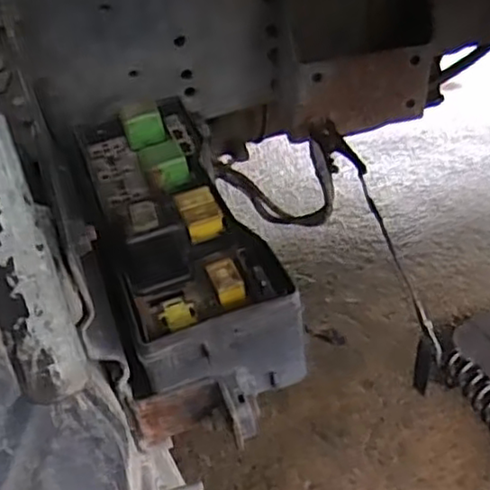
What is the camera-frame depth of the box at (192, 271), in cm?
42.7
